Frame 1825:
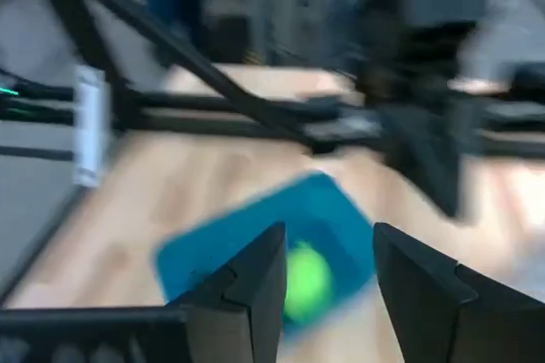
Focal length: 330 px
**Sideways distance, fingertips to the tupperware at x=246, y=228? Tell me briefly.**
7.3 cm left, more or less.

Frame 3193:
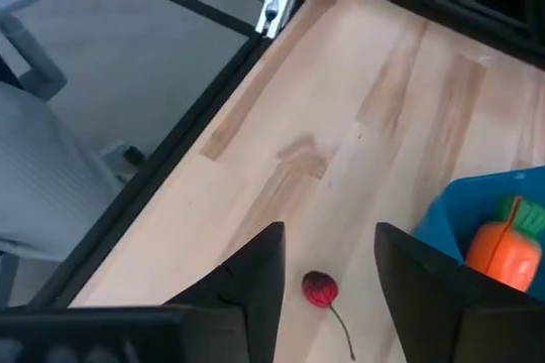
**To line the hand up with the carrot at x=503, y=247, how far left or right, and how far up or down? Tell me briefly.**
Shift it 10.7 cm right and 5.0 cm down.

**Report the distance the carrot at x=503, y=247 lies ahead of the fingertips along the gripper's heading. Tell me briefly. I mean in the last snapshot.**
It's 7.1 cm.

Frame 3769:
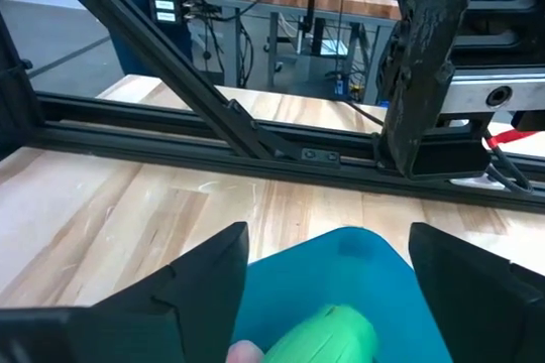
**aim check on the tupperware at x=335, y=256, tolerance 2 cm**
Nope

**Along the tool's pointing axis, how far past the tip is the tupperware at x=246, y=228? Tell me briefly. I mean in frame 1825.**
Around 20.6 cm forward.

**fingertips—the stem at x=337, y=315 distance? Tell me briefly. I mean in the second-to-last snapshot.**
The stem at x=337, y=315 is 11.9 cm away.

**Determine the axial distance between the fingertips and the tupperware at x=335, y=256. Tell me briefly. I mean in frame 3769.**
Approx. 5.7 cm.

